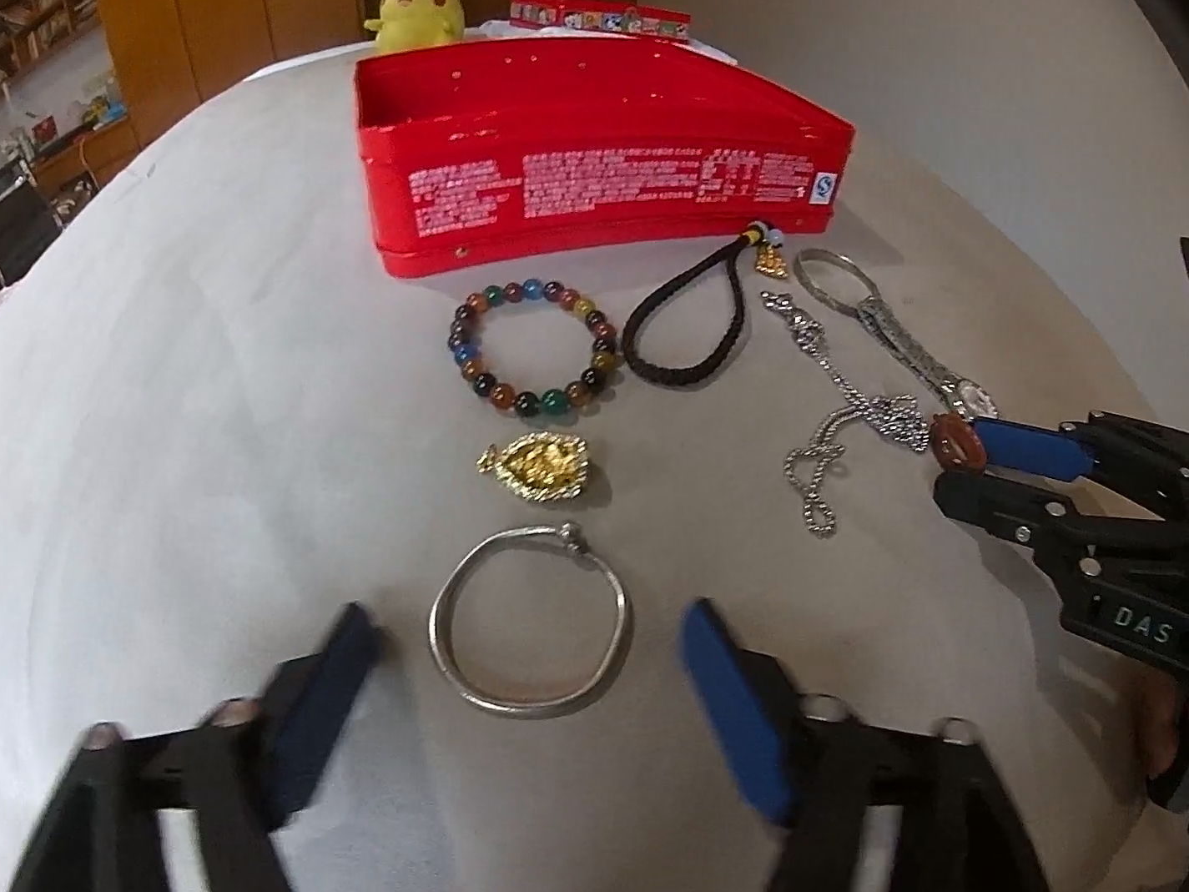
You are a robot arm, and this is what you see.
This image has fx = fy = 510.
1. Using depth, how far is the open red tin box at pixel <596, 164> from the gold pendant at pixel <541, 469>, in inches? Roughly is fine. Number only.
5
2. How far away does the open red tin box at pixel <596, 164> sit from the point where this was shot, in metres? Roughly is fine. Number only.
0.18
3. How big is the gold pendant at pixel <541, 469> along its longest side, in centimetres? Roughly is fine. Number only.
3
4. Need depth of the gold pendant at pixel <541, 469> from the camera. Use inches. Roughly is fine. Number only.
5
